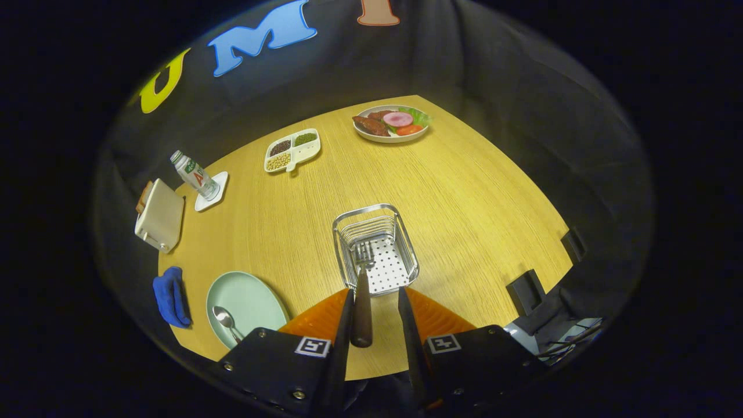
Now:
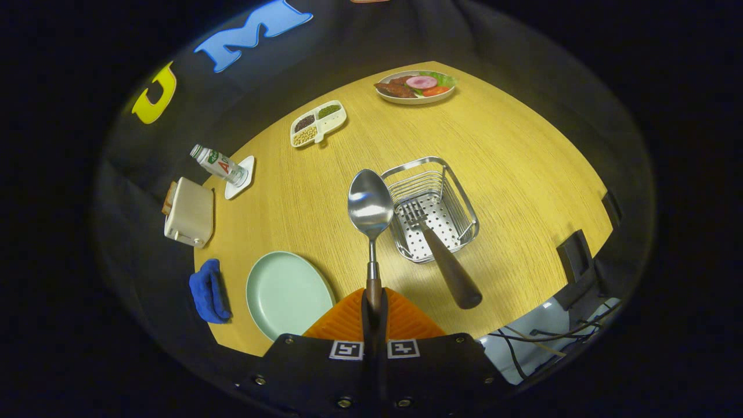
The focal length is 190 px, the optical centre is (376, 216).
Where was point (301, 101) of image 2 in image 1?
[281, 123]
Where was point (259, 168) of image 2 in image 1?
[231, 186]
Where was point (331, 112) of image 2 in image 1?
[307, 141]
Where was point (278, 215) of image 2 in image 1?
[242, 237]
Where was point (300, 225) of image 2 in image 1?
[262, 250]
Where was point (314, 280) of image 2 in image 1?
[271, 302]
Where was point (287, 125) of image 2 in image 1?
[264, 147]
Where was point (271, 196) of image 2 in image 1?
[238, 216]
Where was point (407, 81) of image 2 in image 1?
[385, 117]
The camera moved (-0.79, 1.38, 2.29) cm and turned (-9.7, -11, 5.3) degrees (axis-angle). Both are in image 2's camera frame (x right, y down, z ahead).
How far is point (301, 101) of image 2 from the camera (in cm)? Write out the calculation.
Same point in image 1: (281, 123)
Lens distortion: too large to triangulate
Estimated depth: about 51.2 cm
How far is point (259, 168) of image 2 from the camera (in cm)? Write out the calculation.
Same point in image 1: (231, 186)
Lens distortion: too large to triangulate
Estimated depth: about 45.8 cm
